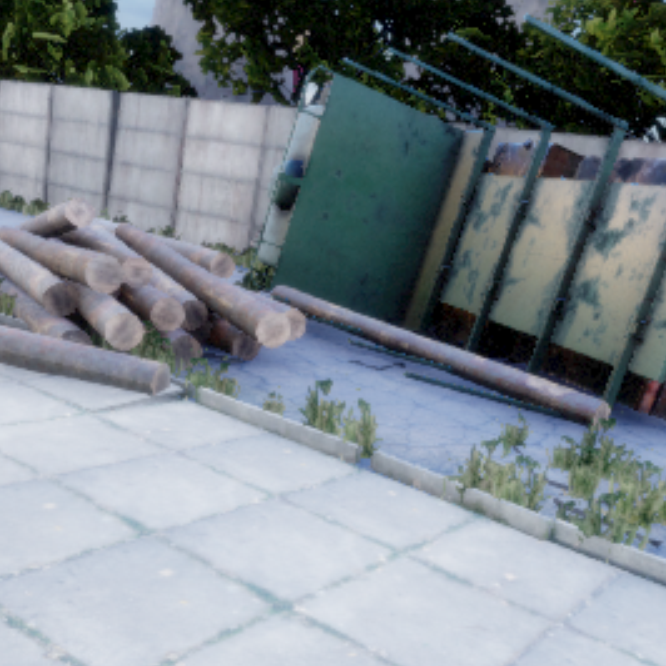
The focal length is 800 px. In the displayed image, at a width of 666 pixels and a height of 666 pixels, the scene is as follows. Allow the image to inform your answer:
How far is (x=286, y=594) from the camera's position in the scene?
154 inches

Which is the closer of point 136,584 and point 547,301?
point 136,584

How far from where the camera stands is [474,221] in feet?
39.3

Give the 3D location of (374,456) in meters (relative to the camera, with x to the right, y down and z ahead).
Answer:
(0.33, 0.95, 5.96)

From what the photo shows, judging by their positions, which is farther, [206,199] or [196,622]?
[206,199]

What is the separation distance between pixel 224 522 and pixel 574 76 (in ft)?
50.8

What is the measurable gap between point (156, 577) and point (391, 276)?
374 inches

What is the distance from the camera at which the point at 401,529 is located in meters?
4.92

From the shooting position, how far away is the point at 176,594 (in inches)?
149

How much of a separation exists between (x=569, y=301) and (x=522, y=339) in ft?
4.01

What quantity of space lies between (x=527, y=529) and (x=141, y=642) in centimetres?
273

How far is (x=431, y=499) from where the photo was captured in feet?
18.1

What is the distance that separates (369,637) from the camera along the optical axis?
3615 millimetres

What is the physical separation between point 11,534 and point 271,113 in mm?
16652

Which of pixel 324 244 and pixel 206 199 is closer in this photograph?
pixel 324 244

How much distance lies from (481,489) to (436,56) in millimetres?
16953

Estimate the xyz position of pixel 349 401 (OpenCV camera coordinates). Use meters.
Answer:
(0.19, 0.71, 7.95)

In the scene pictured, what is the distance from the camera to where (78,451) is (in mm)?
5520

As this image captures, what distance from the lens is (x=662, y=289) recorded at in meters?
8.25

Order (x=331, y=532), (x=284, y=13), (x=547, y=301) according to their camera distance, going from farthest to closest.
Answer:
(x=284, y=13) → (x=547, y=301) → (x=331, y=532)

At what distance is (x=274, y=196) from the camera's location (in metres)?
13.3

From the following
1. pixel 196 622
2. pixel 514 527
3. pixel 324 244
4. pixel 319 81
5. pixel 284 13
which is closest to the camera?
pixel 196 622

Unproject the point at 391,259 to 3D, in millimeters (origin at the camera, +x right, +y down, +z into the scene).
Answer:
(997, -1144, 12955)
